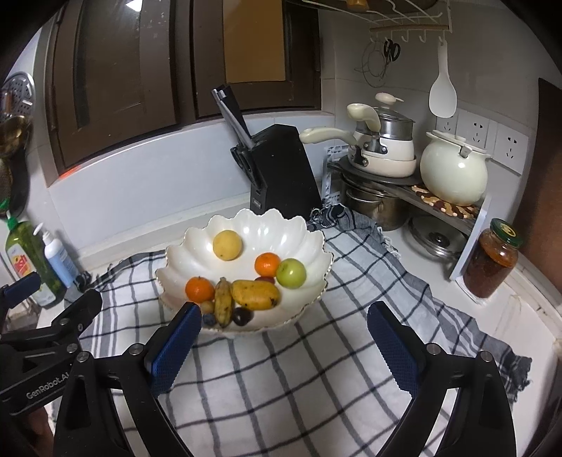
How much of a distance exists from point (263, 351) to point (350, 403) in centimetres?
13.9

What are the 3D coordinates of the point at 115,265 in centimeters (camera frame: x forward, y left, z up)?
(42.0, 42.5, -6.1)

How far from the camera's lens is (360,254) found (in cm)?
42.5

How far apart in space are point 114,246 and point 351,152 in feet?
2.073

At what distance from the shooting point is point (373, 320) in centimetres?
9.9

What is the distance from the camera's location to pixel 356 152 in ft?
1.447

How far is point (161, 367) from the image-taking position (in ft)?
0.206

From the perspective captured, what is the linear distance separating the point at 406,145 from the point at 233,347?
1.690ft

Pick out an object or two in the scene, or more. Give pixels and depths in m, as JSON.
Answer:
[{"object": "yellow lemon", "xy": [227, 244], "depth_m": 0.392}, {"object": "banana", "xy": [223, 305], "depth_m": 0.301}, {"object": "mango", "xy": [255, 294], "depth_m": 0.306}, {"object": "checked cloth", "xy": [281, 380], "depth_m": 0.240}, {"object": "bowl", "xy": [259, 224], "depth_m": 0.444}, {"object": "green apple", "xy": [290, 273], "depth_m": 0.334}]

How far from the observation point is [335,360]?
25.8cm

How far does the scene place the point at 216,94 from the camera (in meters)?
0.311

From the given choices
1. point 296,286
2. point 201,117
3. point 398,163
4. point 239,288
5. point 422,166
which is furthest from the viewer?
point 201,117

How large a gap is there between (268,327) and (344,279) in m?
0.192

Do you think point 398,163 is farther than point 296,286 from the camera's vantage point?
Yes

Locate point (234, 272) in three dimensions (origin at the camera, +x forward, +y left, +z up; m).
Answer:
(0.395, 0.093, -0.058)

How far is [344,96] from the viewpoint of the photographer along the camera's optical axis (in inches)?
19.52

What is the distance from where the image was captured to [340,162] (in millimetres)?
507

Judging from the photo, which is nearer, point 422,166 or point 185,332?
point 185,332
